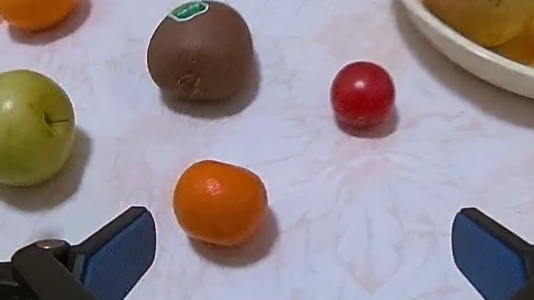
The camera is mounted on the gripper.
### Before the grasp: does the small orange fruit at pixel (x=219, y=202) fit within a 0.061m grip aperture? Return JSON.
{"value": true}

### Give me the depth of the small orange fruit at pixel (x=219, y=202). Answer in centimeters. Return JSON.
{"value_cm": 19.6}

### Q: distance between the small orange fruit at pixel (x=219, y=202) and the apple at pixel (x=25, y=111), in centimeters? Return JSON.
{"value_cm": 9.5}

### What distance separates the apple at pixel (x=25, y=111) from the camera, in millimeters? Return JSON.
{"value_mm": 209}

